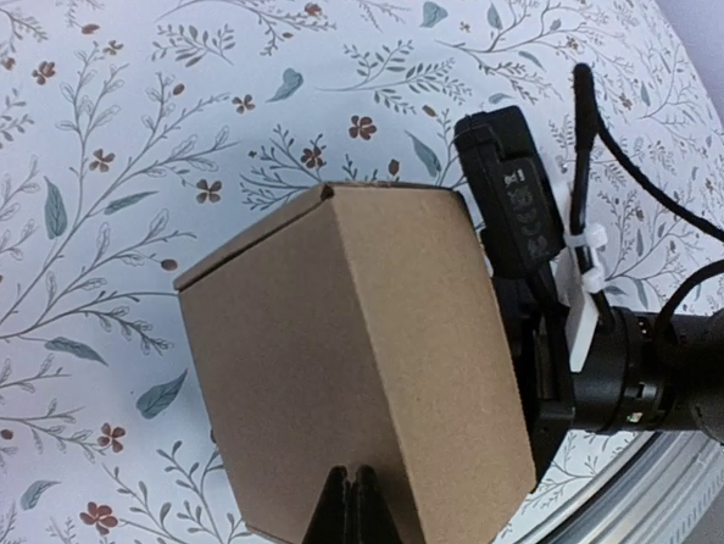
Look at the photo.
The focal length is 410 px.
### Give me the range from the camera to the surface at [675, 443]. I need it in mm.
280 mm

### Which is more close to camera, the surface at [346, 444] or the surface at [88, 415]?
The surface at [346, 444]

### Need to know the nearer one: the surface at [40, 328] or the surface at [434, 205].
The surface at [434, 205]

### So how far away from us is the surface at [79, 220] in this picture? I need it in mm.
176 mm

